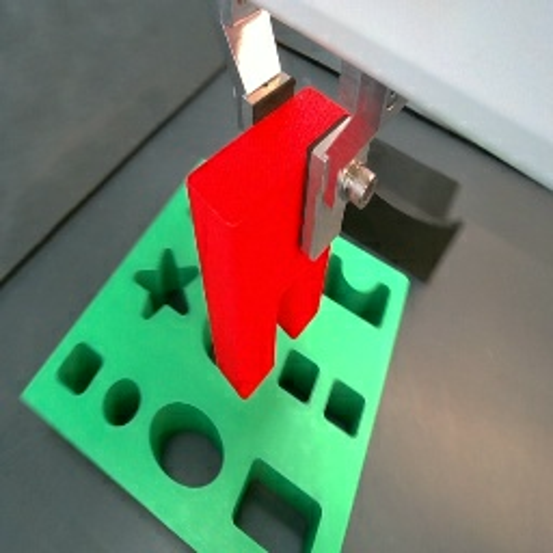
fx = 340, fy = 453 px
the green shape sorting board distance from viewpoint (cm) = 25.2
